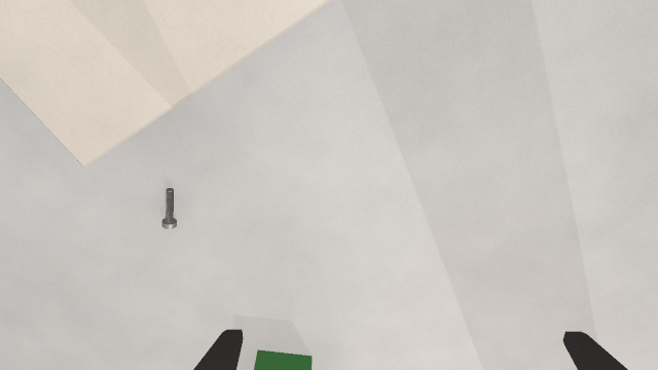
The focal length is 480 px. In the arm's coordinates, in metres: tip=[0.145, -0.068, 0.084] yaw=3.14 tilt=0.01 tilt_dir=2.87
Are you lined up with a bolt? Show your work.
Bolt: at (170, 218)
Where the gripper would land: (378, 202)
Offset right in the picture ~ -0.083 m
Offset up in the picture ~ -0.005 m
Picture right, in the arm's axes = (cos(yaw), sin(yaw)) = (cos(3.14), sin(3.14)) = (-1.000, 0.002)
Picture up, in the arm's axes = (-sin(yaw), cos(yaw)) = (-0.002, -1.000)
Move = offset right * picture right + offset up * picture up = -0.083 * (-1.000, 0.002) + (-0.005) * (-0.002, -1.000) = (0.083, 0.005) m
New position = tip + move = (0.145, -0.068) + (0.083, 0.005) = (0.228, -0.063) m
Distance to move = sqrt(0.083**2 + 0.005**2) = 0.083 m
Lined up (within 0.02 m)? 0.083 >= 0.02, so no
